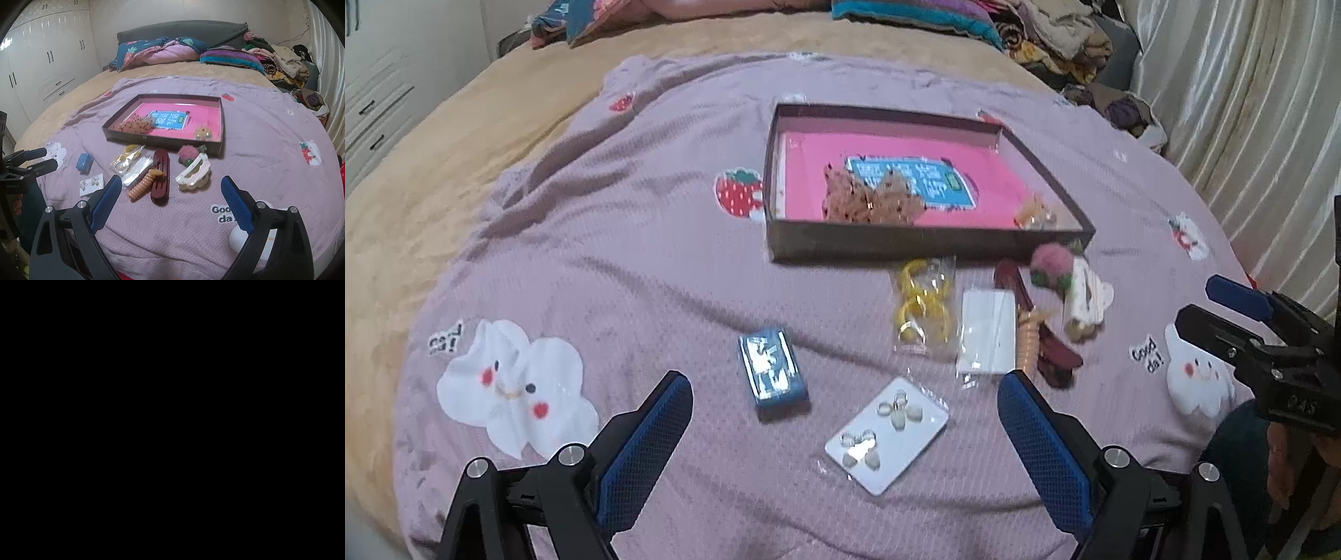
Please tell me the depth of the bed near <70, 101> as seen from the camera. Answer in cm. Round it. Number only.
76

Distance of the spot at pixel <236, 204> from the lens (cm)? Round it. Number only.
8

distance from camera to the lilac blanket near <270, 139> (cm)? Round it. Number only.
27

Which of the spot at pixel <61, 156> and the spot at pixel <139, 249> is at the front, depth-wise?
spot at pixel <139, 249>

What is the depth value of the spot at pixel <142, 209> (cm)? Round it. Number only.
20

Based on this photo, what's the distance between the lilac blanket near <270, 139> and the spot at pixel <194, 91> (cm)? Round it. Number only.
35

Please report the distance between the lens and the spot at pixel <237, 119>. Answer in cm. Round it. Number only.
35

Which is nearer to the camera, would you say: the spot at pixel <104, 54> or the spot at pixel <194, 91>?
spot at pixel <194, 91>

